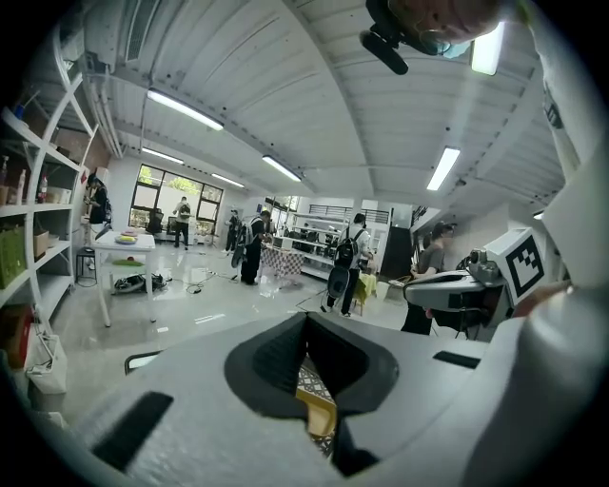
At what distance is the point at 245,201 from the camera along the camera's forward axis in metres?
5.42

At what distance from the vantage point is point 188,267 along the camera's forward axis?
8.561 ft

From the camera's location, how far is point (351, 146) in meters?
2.22

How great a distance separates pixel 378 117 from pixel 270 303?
3126mm

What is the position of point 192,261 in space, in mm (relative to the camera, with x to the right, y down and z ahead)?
(-2792, 469, 3062)

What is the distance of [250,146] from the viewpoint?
2.41 metres

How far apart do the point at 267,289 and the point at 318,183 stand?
3.32 m

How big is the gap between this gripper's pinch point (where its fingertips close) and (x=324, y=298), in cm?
288.7

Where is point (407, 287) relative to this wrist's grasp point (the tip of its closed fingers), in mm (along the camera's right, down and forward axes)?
(145, 14, 70)

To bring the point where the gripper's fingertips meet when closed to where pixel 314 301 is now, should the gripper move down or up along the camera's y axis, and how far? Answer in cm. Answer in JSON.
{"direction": "down", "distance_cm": 104.3}

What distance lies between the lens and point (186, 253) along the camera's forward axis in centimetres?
347.6

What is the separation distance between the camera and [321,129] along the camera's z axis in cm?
197.1

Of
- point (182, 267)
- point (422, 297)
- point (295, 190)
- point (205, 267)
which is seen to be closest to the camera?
point (422, 297)

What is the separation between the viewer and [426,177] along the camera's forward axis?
2.34 metres

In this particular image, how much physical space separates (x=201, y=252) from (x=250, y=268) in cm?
260.3

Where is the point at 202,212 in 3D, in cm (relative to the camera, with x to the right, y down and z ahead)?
(-397.2, -117.1, 486.3)

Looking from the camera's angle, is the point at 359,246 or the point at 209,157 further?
the point at 209,157

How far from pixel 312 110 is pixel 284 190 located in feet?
11.63

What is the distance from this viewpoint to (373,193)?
12.046ft

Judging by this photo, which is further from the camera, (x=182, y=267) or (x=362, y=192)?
(x=362, y=192)

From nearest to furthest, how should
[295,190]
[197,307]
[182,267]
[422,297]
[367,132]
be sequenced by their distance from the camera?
1. [422,297]
2. [197,307]
3. [367,132]
4. [182,267]
5. [295,190]

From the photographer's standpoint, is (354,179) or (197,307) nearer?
(197,307)

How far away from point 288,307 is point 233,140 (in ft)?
11.37

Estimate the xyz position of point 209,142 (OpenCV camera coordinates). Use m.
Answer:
(-2.157, -2.305, 2.539)

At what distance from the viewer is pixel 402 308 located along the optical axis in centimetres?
265.7

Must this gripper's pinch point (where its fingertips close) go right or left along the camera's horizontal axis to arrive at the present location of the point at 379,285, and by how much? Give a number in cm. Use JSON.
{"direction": "right", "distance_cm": 183.2}

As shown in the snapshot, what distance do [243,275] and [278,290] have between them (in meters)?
0.77
